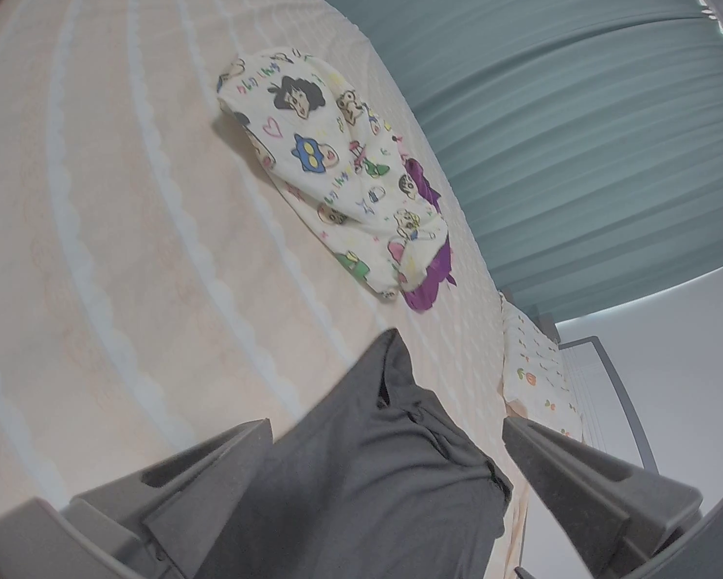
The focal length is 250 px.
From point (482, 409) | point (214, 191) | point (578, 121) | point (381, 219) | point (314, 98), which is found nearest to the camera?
point (214, 191)

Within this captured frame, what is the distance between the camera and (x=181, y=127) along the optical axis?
0.172m

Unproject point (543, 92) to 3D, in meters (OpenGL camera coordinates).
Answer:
(0.972, 1.114, -0.966)

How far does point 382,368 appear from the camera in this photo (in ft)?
0.867

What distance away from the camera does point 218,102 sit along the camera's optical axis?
0.687ft

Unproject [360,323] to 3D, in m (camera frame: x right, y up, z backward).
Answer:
(-0.001, -0.037, -0.279)

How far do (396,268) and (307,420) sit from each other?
202 millimetres

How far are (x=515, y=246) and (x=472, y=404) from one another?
4.161ft

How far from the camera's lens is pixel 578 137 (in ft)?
3.156

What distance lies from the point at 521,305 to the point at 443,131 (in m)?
1.223

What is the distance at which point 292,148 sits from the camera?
0.756ft

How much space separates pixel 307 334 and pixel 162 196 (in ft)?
0.525

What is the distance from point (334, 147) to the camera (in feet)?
0.869

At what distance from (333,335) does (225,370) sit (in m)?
0.109

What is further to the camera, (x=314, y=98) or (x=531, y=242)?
(x=531, y=242)

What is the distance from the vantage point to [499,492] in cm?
39.5

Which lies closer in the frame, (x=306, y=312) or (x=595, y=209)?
(x=306, y=312)

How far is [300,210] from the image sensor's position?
10.05 inches

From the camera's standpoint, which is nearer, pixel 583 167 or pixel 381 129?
pixel 381 129

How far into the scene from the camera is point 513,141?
1160 millimetres

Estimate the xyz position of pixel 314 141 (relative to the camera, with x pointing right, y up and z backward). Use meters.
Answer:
(-0.052, 0.158, -0.248)

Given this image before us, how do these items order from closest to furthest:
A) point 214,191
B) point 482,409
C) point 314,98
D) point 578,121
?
point 214,191 → point 314,98 → point 482,409 → point 578,121

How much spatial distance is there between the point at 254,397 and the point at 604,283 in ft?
6.141
